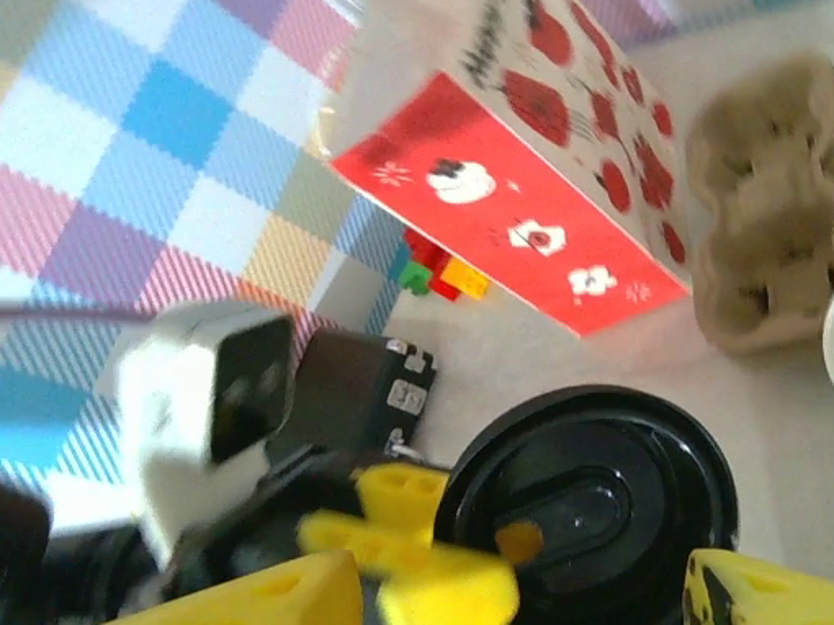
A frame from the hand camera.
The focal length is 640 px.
Prompt: Should the robot shift its gripper right or left to close the space between the gripper and the cardboard cup carrier?
Response: Right

Prompt: From the black round lid, which vertical direction in the image leads to the cardboard cup carrier? Say up or down.
Response: Up

Prompt: Taking the cardboard cup carrier as the fixed target, in which direction, right or left, must the black round lid travel within the frame?
Response: Right

Prompt: Imagine the robot picked up the cardboard cup carrier and placed it at the black round lid. Would it have moved the object closer to the camera or farther from the camera?
Response: Closer

